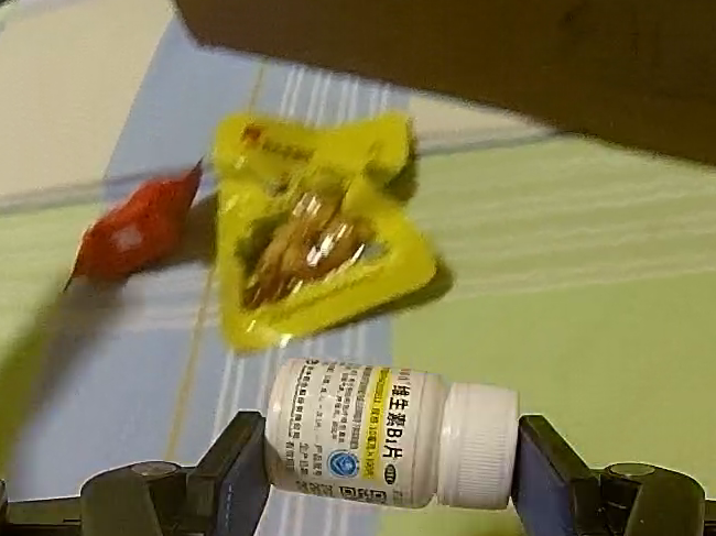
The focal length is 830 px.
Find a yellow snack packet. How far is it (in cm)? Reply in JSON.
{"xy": [316, 225], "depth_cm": 30.1}
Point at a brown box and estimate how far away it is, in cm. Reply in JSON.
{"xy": [557, 14], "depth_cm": 27.5}
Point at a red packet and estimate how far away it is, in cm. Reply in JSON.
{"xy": [133, 228], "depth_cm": 31.7}
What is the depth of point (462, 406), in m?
0.135
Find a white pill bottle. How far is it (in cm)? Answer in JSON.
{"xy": [364, 445], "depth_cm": 13.3}
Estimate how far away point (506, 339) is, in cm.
27.2
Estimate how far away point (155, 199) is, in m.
0.317
